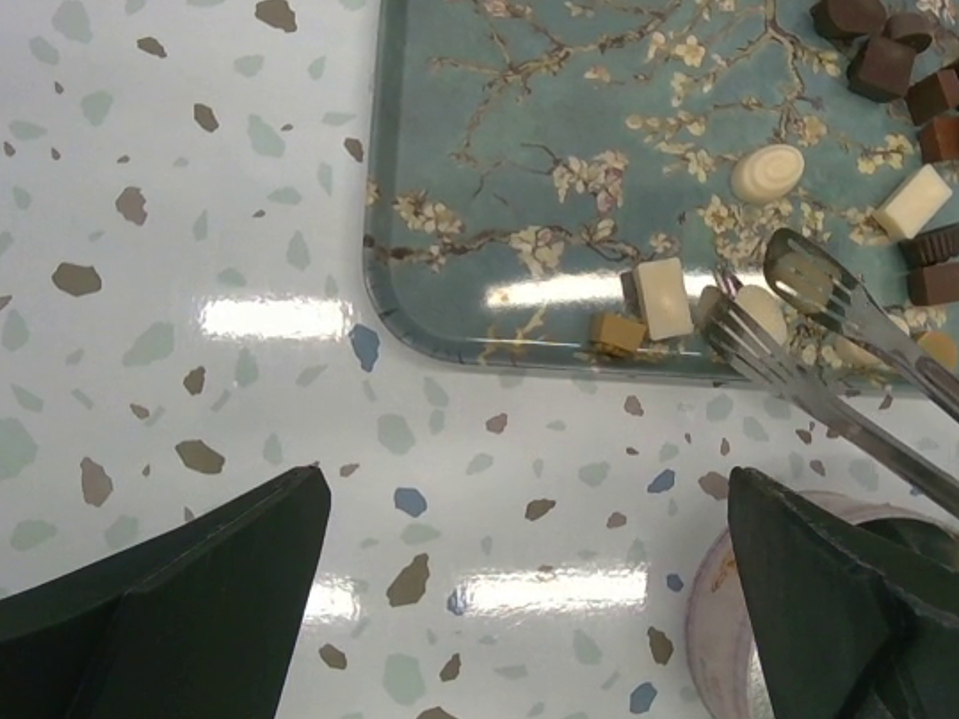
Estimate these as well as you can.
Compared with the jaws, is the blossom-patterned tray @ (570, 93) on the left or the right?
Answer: Horizontally, the blossom-patterned tray @ (570, 93) is offset from the gripper to the right.
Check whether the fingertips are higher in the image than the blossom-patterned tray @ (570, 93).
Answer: No.
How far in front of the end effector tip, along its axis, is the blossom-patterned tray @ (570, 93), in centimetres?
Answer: Looking down the gripper's axis, the fingertips are behind the blossom-patterned tray @ (570, 93) by 24.0 centimetres.
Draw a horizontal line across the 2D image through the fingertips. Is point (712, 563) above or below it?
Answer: Point (712, 563) appears below the fingertips in the 2D image.
